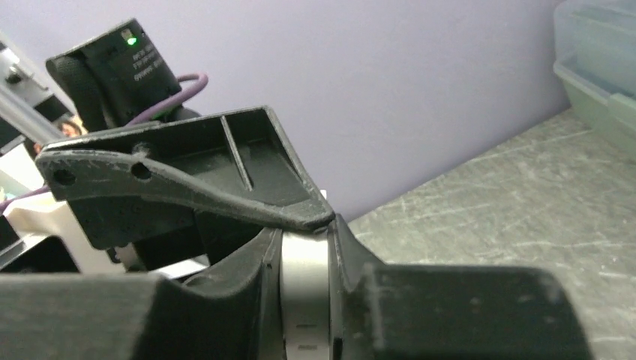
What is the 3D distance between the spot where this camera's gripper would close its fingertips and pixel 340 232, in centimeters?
3.7

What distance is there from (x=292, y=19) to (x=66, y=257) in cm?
47.5

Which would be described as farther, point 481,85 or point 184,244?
point 481,85

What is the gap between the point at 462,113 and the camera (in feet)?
2.090

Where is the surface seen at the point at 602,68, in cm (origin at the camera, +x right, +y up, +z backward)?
(37.4, 14.7, -43.2)

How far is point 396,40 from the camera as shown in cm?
55.7

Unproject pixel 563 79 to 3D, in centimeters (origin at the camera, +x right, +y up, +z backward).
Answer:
(39.9, 16.5, -53.6)

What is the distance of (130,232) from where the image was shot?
164 mm

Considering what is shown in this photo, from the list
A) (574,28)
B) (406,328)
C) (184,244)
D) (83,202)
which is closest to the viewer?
(406,328)

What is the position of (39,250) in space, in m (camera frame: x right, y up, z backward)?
(-0.144, -0.036, -0.163)

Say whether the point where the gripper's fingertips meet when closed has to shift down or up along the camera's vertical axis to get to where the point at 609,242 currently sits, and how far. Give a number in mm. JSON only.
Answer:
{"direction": "down", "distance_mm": 64}

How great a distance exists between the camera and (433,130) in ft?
2.145

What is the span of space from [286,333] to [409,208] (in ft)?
1.917

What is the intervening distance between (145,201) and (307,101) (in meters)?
0.475

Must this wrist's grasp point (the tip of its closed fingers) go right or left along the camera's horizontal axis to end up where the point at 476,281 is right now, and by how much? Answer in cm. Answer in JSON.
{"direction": "right", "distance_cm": 2.1}

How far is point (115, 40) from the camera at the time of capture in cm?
20.3

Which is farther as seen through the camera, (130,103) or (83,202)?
(130,103)

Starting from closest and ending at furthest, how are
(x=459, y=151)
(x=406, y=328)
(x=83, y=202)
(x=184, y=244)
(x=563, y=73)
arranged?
(x=406, y=328) < (x=83, y=202) < (x=184, y=244) < (x=563, y=73) < (x=459, y=151)

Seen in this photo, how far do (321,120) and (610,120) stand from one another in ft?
1.463

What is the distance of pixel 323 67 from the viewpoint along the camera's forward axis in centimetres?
57.5

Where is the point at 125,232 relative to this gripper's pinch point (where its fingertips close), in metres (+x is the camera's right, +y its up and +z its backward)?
(-0.095, -0.008, -0.014)

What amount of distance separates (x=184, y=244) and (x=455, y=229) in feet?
1.582

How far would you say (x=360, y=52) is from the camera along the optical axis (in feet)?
1.853

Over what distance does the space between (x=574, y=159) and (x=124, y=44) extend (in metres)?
0.631

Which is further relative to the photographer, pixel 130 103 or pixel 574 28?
pixel 574 28

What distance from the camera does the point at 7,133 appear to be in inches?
27.14

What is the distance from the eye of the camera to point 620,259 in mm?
395
